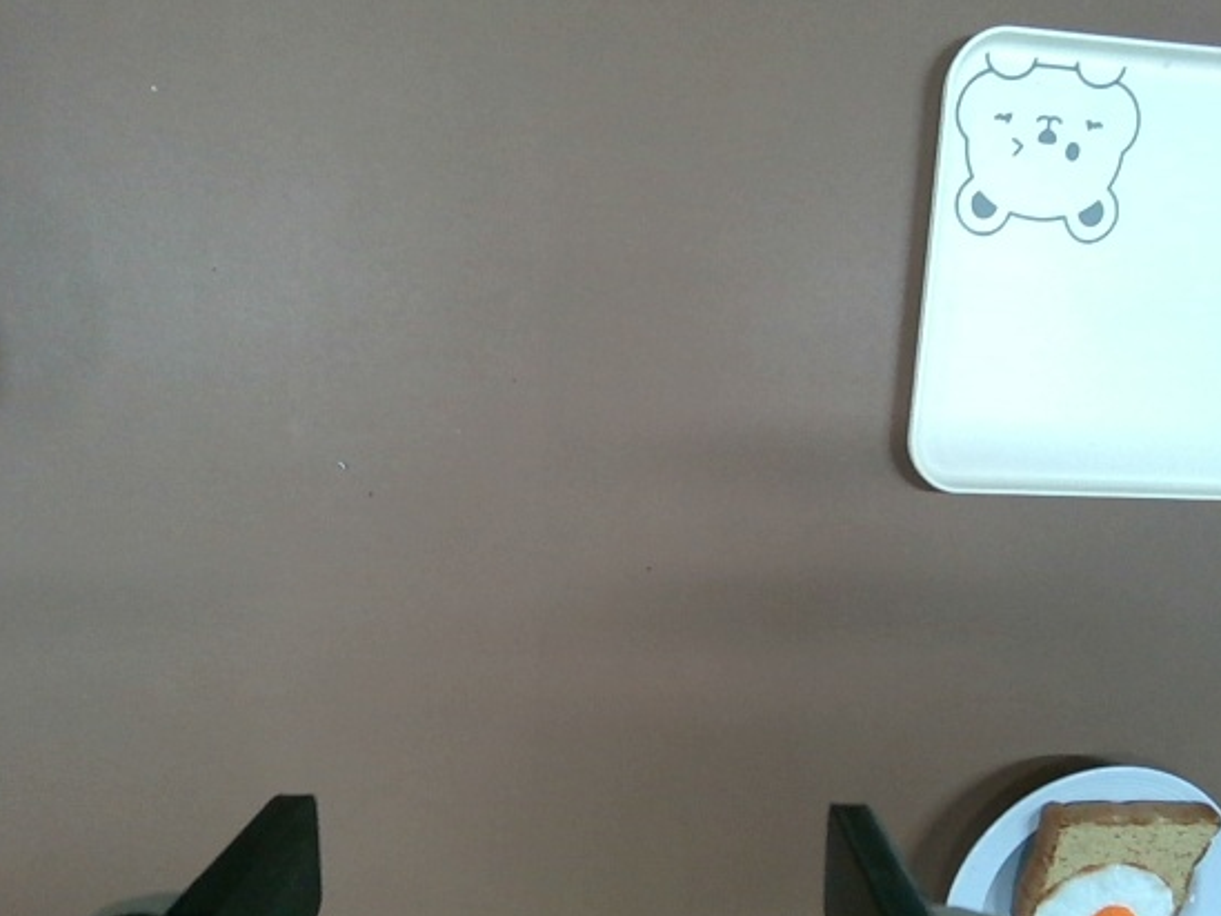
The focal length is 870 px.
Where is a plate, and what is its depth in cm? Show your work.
Pixel: (1126, 327)
Edges: (1120, 494), (1131, 38)
Apparent size = sqrt((1131 - 1120)^2 + (494 - 38)^2) = 456 px
True size: about 27.1 cm
Distance = focal length * true size / apparent size = 870 * 27.1 / 456 = 51.7 cm
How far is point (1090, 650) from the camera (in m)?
0.574
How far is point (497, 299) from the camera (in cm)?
48.9
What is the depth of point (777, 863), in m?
0.577
